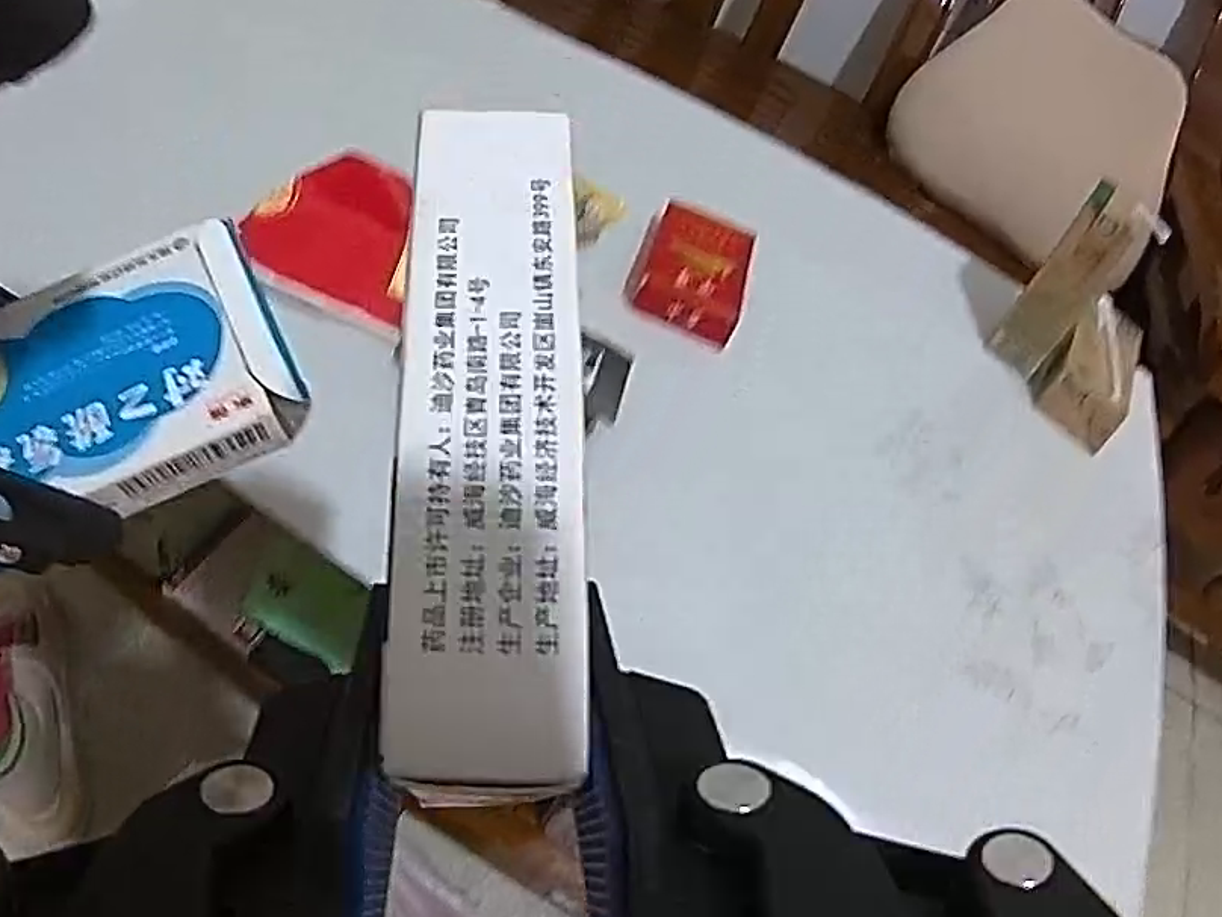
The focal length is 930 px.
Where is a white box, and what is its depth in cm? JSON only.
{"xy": [483, 702], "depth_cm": 8.3}
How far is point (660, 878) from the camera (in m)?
0.069
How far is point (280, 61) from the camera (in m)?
0.578
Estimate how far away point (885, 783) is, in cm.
32.5
